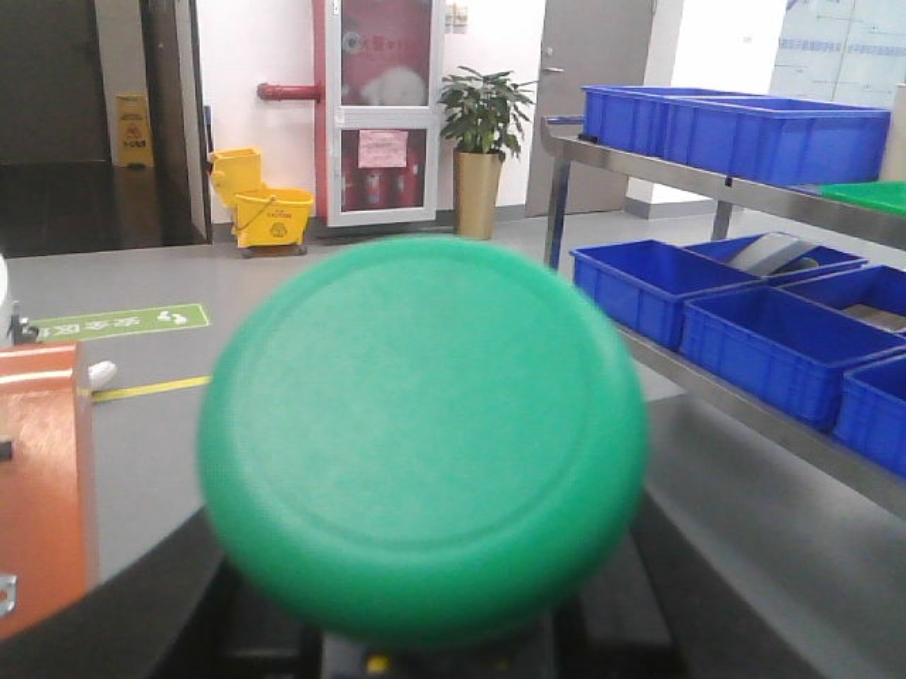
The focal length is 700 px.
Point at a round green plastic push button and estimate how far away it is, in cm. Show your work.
Location: (422, 432)
Opposite edges: (200, 442), (644, 442)
Size in the image = 644 − 200 = 444 px
True size ≈ 4.7 cm
Depth = focal length × true size / size in the image = 700 × 4.7 / 444 = 7.4 cm
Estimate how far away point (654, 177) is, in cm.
182.3
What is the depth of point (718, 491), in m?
1.980
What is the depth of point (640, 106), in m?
1.908
